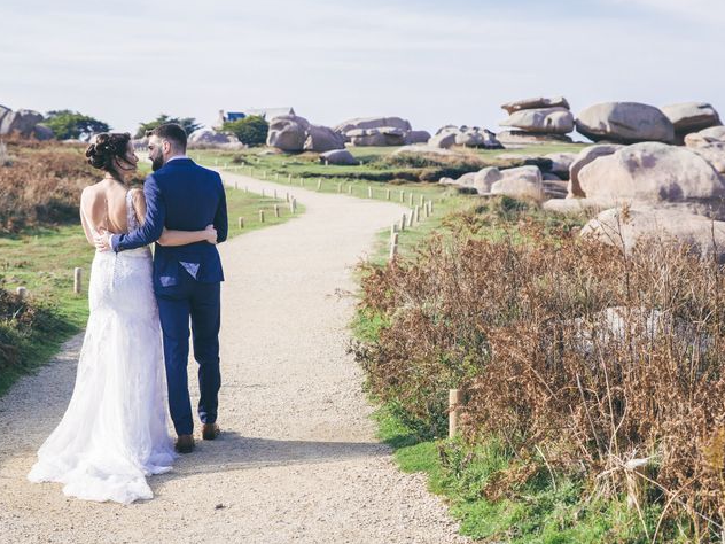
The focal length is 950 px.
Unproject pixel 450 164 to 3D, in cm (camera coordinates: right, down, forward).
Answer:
(459, -561, 4994)

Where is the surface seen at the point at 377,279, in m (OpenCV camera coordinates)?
(0.20, 0.10, 12.23)

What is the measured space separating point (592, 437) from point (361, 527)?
5.10 feet

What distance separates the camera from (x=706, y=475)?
4.95 m

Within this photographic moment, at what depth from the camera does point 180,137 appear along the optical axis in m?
6.99

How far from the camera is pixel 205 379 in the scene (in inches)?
292

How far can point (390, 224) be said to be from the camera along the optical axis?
26438 millimetres

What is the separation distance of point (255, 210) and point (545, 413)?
85.7 feet

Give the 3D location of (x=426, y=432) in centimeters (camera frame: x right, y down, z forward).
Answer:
(51, 129, 770)

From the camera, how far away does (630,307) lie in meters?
6.67

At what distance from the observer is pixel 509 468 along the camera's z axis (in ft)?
20.0

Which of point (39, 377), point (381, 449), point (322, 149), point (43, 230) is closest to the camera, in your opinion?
point (381, 449)

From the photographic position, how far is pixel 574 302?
859 centimetres

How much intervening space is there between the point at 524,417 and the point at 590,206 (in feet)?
58.5

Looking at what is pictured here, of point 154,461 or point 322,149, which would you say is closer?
point 154,461

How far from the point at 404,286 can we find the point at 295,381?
64.1 inches

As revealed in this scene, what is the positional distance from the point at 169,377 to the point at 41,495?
1249 millimetres

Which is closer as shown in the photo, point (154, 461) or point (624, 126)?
point (154, 461)

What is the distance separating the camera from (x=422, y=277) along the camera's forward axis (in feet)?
34.7

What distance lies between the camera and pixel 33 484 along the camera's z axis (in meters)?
6.60

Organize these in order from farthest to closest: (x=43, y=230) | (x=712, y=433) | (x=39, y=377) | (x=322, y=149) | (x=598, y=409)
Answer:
(x=322, y=149)
(x=43, y=230)
(x=39, y=377)
(x=598, y=409)
(x=712, y=433)

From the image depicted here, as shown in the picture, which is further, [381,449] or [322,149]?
[322,149]

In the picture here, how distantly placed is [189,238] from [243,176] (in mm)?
41764
